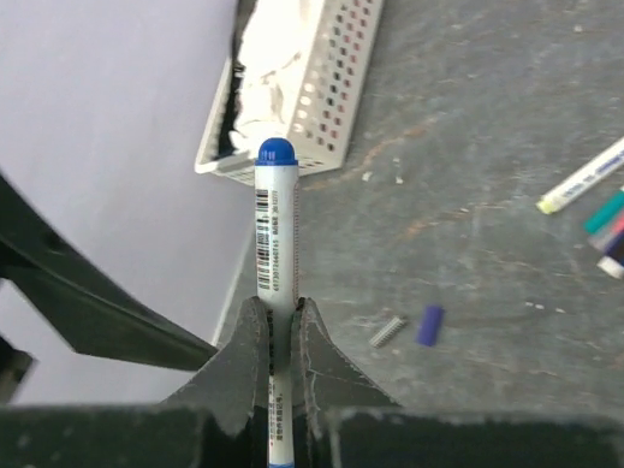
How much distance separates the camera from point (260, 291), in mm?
136 millimeters
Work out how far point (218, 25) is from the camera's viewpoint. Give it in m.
0.702 meters
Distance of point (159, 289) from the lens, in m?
0.677 meters
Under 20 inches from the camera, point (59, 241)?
yes
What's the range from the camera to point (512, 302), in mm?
355 millimeters
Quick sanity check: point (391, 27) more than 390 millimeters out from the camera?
yes
